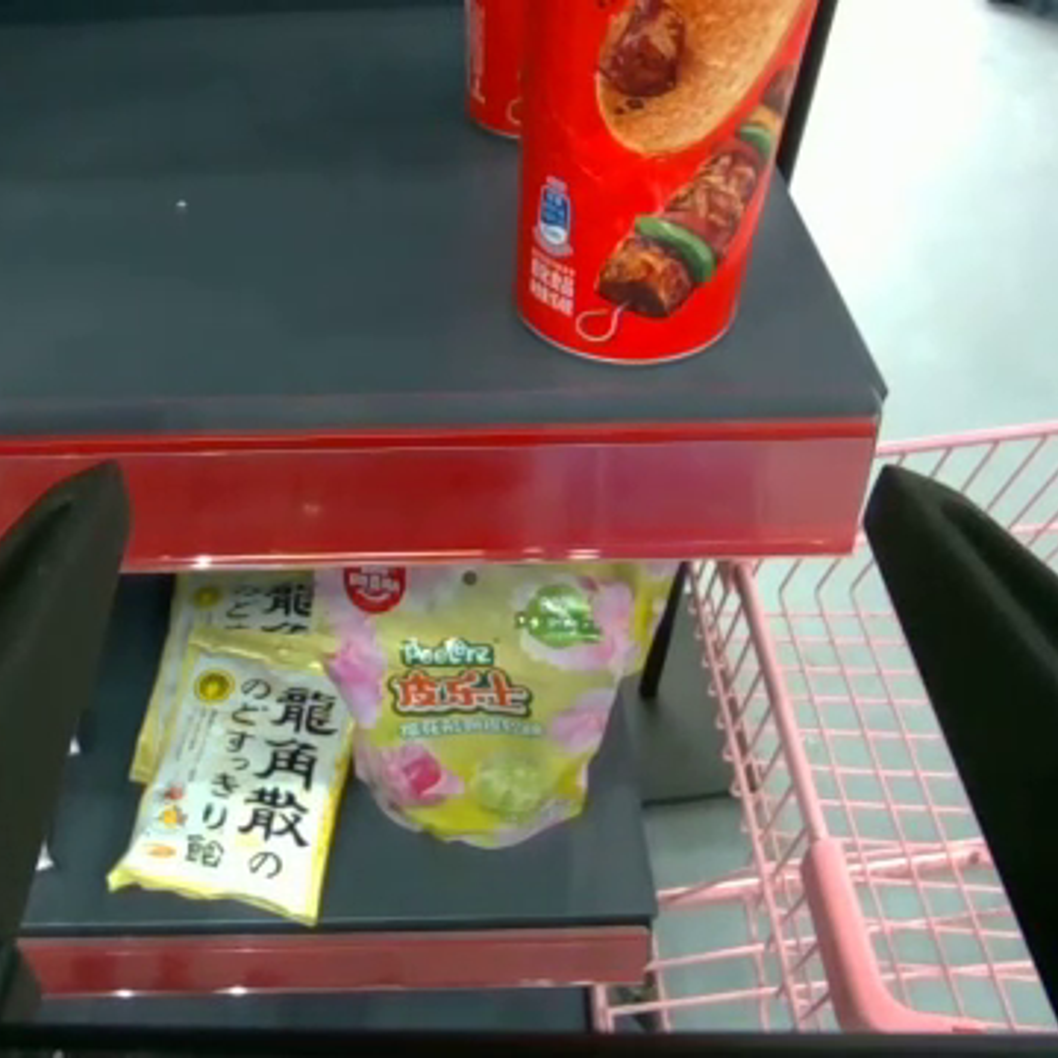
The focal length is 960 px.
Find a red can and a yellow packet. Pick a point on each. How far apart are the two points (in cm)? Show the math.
Red can: pixel (662, 89), depth ≈ 22.1 cm
Yellow packet: pixel (236, 812), depth ≈ 60.3 cm
Gap in the image plane ≈ 32.9 cm
Depth gap = 60.3 − 22.1 = 38.2 cm
Straight-line distance = √(gap in the image plane² + depth gap²) = √(32.9² + 38.2²) = 50.4 cm
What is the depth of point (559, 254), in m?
0.261
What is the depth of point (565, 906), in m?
0.584
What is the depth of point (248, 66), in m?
0.420
